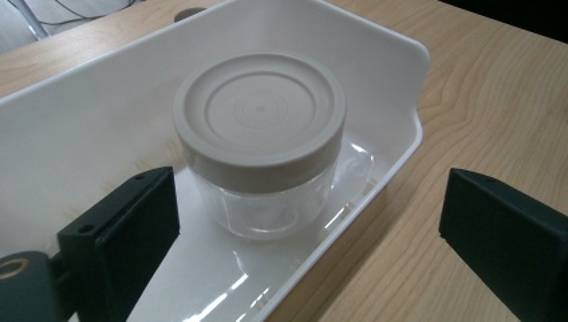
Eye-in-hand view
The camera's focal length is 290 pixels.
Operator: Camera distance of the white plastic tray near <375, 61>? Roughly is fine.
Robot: 7 inches
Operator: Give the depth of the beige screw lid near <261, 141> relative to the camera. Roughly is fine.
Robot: 5 inches
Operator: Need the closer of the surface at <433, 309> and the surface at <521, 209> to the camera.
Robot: the surface at <521, 209>
